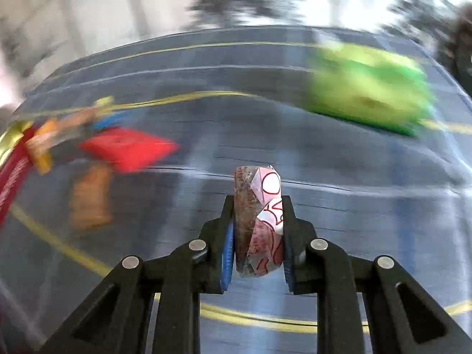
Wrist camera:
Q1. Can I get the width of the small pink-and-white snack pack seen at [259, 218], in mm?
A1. 21 millimeters.

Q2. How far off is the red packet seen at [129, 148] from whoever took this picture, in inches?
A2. 8.4 inches.

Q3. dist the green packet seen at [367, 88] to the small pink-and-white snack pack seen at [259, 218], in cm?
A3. 17.2 centimeters.

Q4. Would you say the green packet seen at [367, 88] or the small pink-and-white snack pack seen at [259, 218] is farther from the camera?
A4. The green packet.

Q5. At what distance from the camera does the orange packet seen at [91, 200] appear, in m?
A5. 0.184 meters.

